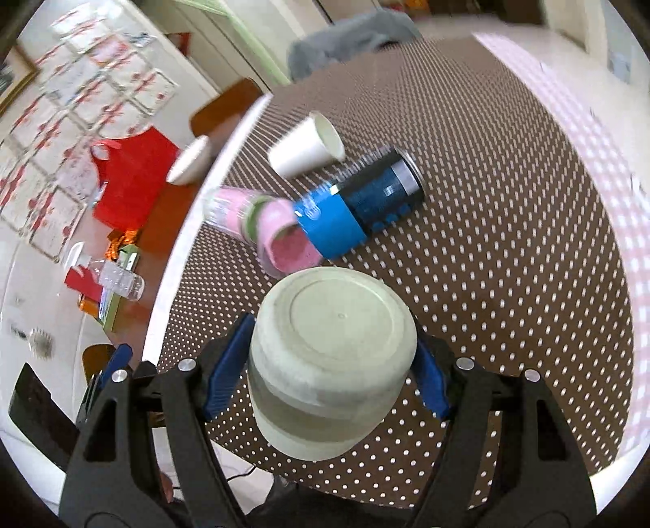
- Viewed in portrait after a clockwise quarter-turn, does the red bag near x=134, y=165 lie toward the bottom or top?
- top
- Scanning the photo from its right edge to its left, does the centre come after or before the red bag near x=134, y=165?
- before
